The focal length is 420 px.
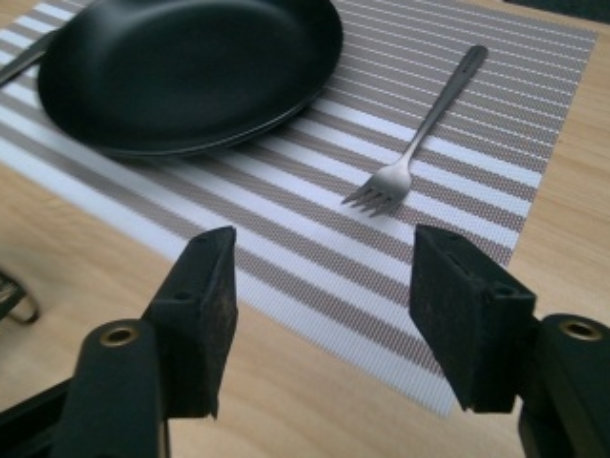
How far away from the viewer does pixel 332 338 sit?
197mm

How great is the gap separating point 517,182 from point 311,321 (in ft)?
0.471

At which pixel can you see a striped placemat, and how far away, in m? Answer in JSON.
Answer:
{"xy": [336, 258], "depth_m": 0.220}

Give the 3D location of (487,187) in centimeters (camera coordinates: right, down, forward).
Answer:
(10.4, -2.3, 23.9)

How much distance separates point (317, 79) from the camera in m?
0.262

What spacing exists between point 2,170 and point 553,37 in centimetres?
39.7

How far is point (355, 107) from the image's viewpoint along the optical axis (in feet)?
0.916

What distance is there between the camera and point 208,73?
11.61 inches

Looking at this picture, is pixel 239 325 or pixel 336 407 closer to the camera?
pixel 336 407

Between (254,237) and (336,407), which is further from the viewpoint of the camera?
(254,237)

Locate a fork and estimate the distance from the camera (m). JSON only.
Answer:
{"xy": [422, 128], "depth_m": 0.259}

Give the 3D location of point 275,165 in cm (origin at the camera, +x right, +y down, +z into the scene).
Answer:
(-1.8, -3.9, 25.6)

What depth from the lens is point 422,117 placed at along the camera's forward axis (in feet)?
0.890

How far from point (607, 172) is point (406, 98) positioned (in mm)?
124

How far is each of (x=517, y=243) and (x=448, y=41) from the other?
0.173 metres

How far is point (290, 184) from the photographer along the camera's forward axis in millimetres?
248

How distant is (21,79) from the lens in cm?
31.6

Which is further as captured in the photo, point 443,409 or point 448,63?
point 448,63

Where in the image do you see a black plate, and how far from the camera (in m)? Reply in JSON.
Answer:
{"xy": [185, 65], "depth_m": 0.300}

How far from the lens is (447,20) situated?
32.5 cm
